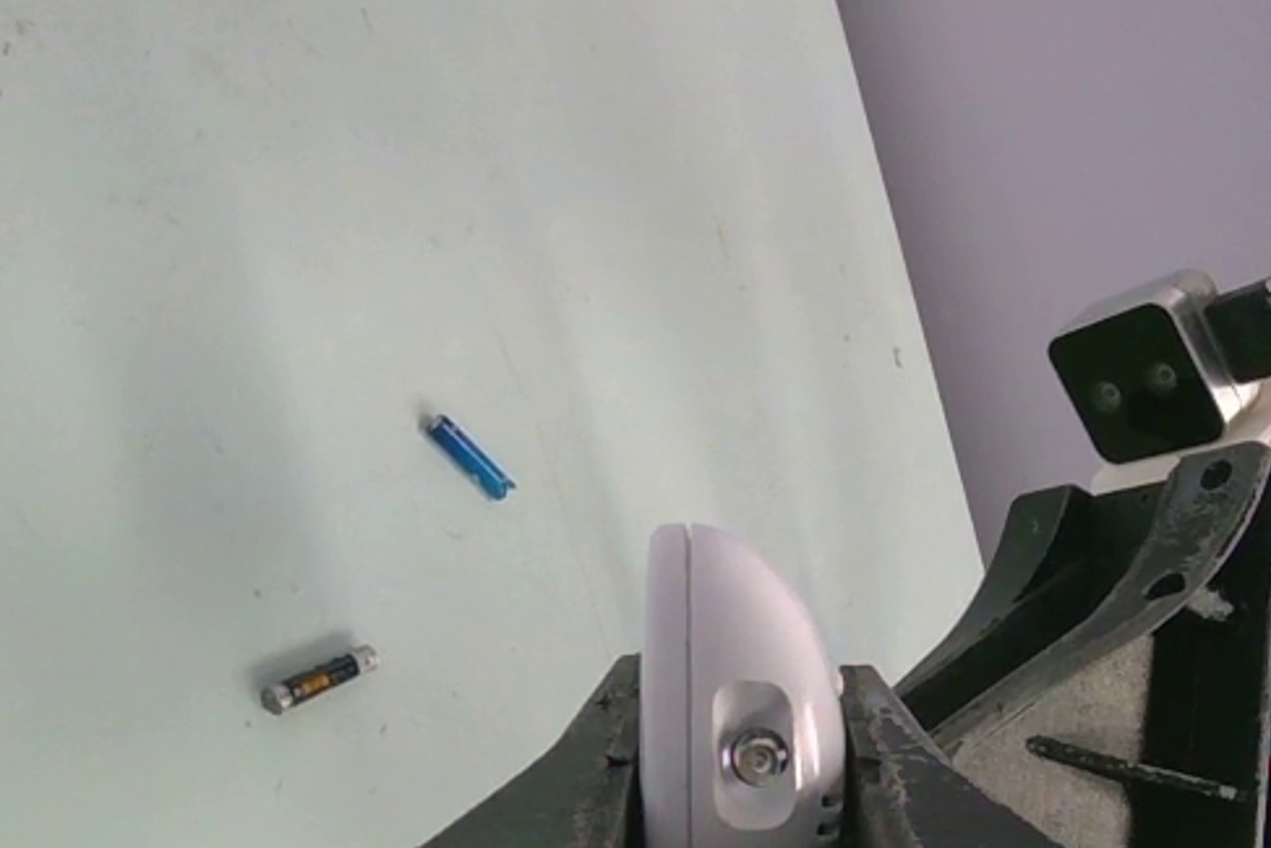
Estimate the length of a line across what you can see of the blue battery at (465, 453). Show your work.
Real size ≈ 4.5 cm
Edge pixels: (428, 416), (507, 495)
Apparent size = √((507 − 428)² + (495 − 416)²) = 112 px
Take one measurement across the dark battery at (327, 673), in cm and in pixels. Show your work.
Real size ≈ 4.3 cm
Edge pixels: (263, 706), (373, 651)
Apparent size = √((373 − 263)² + (706 − 651)²) = 123 px
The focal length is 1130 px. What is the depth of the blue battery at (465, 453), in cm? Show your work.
Depth = focal length × real size / apparent size = 1130 × 4.5 / 112 = 45.4 cm
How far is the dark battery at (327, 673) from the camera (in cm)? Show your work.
Depth = focal length × real size / apparent size = 1130 × 4.3 / 123 = 39.5 cm
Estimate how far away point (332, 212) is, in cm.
43.6
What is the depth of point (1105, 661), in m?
0.225
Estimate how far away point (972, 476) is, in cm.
90.9
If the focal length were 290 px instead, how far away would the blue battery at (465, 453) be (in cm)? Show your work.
Depth = focal length × real size / apparent size = 290 × 4.5 / 112 = 11.7 cm
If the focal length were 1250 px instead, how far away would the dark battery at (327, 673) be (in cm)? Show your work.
Depth = focal length × real size / apparent size = 1250 × 4.3 / 123 = 43.7 cm
